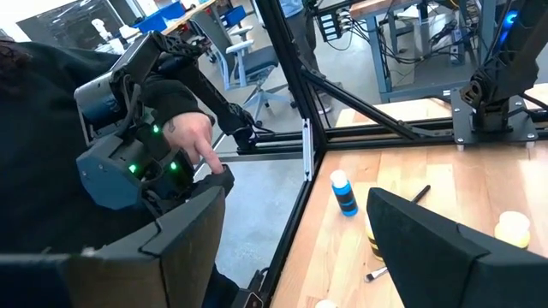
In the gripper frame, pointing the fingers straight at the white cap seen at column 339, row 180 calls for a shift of 11.1 cm right and 17.2 cm down.
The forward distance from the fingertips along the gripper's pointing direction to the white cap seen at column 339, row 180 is 36.4 cm.
